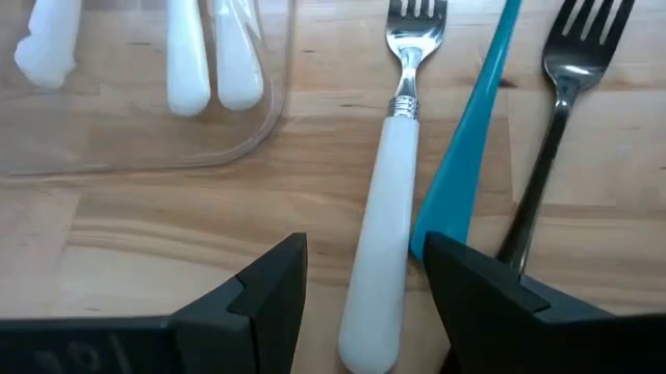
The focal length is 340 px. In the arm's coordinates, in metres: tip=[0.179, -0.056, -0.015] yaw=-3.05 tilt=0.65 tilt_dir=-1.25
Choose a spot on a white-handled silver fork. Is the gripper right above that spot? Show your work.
White-handled silver fork: pixel (390, 178)
Going straight down, the gripper lands at: (372, 243)
Offset right in the picture ~ 0.007 m
Offset up in the picture ~ 0.022 m
Picture right, in the arm's axes = (cos(yaw), sin(yaw)) = (cos(-3.05), sin(-3.05)) = (-0.996, -0.091)
Picture up, in the arm's axes = (-sin(yaw), cos(yaw)) = (0.091, -0.996)
Move = offset right * picture right + offset up * picture up = 0.007 * (-0.996, -0.091) + 0.022 * (0.091, -0.996) = (-0.005, -0.023) m
New position = tip + move = (0.179, -0.056) + (-0.005, -0.023) = (0.174, -0.079) m
Length of the move = sqrt((-0.005)**2 + (-0.023)**2) = 0.024 m
Lined up (within 0.02 m)? 0.024 >= 0.02, so no
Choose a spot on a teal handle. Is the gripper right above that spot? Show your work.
Teal handle: pixel (474, 145)
Going straight down, the gripper lands at: (372, 243)
Offset right in the picture ~ 0.036 m
Offset up in the picture ~ 0.033 m
Picture right, in the arm's axes = (cos(yaw), sin(yaw)) = (cos(-3.05), sin(-3.05)) = (-0.996, -0.091)
Picture up, in the arm's axes = (-sin(yaw), cos(yaw)) = (0.091, -0.996)
Move = offset right * picture right + offset up * picture up = 0.036 * (-0.996, -0.091) + 0.033 * (0.091, -0.996) = (-0.033, -0.036) m
New position = tip + move = (0.179, -0.056) + (-0.033, -0.036) = (0.146, -0.092) m
Length of the move = sqrt((-0.033)**2 + (-0.036)**2) = 0.049 m
Lined up (within 0.02 m)? 0.049 >= 0.02, so no
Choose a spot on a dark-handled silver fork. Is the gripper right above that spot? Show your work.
Dark-handled silver fork: pixel (551, 135)
Going straight down, the gripper lands at: (372, 243)
Offset right in the picture ~ 0.063 m
Offset up in the picture ~ 0.037 m
Picture right, in the arm's axes = (cos(yaw), sin(yaw)) = (cos(-3.05), sin(-3.05)) = (-0.996, -0.091)
Picture up, in the arm's axes = (-sin(yaw), cos(yaw)) = (0.091, -0.996)
Move = offset right * picture right + offset up * picture up = 0.063 * (-0.996, -0.091) + 0.037 * (0.091, -0.996) = (-0.059, -0.043) m
New position = tip + move = (0.179, -0.056) + (-0.059, -0.043) = (0.120, -0.099) m
Length of the move = sqrt((-0.059)**2 + (-0.043)**2) = 0.073 m
Lined up (within 0.02 m)? 0.073 >= 0.02, so no
